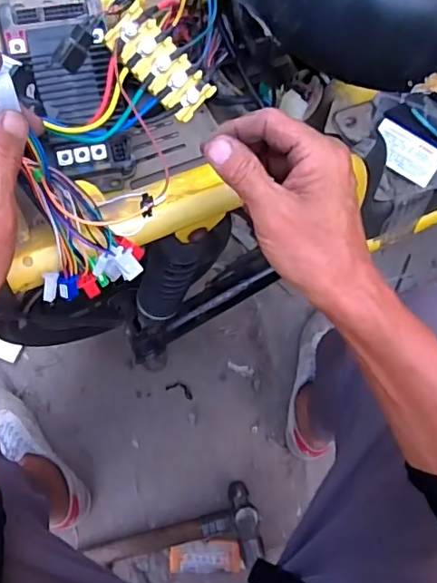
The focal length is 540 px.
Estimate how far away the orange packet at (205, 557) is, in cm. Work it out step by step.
Edges: (168, 558), (240, 555)
Real span: about 11.8 cm
Span in pixels = sqrt((240 - 168)^2 + (558 - 555)^2) = 72 px
Depth = focal length * real span / span in pixels = 540 * 11.8 / 72 = 88.5 cm
